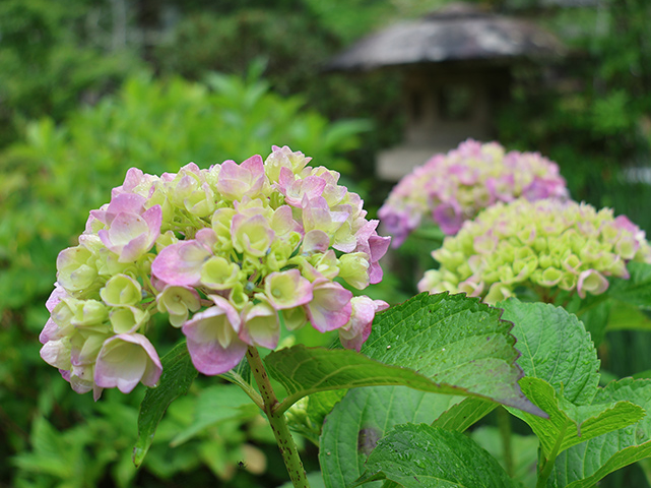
Query: which one is more distant the stone lantern seen at (x=448, y=76) or the hydrangea flower cluster seen at (x=210, y=268)
a: the stone lantern
b: the hydrangea flower cluster
Result: a
Query: Does the pink hydrangea petal seen at (x=211, y=342) stretch wider than 0.05 metres?
a: Yes
b: No
Result: b
Query: Can you estimate how long the hydrangea flower cluster seen at (x=210, y=268) is?
a: 0.144 metres
b: 0.226 metres
Result: a
Query: Say how far the pink hydrangea petal seen at (x=211, y=342) is from the stone lantern seen at (x=448, y=76).
a: 0.501 metres
b: 1.254 metres
c: 0.792 metres
d: 1.984 metres
Result: d
